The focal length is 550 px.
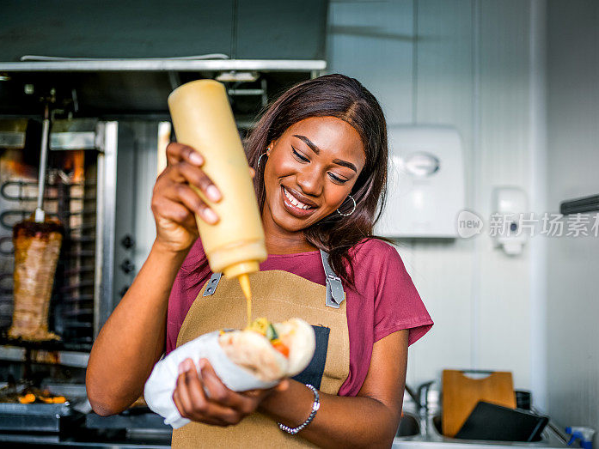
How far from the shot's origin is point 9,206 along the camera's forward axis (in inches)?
98.9

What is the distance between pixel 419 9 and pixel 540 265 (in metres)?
1.50

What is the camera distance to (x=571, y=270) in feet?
8.11

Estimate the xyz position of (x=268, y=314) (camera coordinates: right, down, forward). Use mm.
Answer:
(-69, 202, 1241)

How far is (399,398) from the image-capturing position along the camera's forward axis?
1158 millimetres

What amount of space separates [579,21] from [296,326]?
2.24m

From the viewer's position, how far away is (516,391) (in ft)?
9.02

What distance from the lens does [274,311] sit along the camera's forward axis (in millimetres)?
1242

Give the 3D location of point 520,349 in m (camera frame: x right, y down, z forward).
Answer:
(1.15, 0.65, 2.87)

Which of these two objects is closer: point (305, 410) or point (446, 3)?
point (305, 410)

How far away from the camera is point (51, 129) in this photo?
7.97 ft

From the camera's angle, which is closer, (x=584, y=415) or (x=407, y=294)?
(x=407, y=294)

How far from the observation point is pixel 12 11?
2421 millimetres

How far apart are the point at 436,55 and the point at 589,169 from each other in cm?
105

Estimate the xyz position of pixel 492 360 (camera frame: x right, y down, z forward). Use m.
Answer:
(1.00, 0.70, 2.86)

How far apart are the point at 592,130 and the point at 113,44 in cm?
202

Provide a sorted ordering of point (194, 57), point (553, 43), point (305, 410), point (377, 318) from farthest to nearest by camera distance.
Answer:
point (553, 43)
point (194, 57)
point (377, 318)
point (305, 410)

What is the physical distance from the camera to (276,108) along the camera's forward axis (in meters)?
1.37

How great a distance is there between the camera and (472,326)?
9.48 ft

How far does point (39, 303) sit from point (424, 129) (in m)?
1.95

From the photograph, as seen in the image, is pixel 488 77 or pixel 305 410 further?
pixel 488 77

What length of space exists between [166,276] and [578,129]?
7.02ft

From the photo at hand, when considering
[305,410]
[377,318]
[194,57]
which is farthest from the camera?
[194,57]
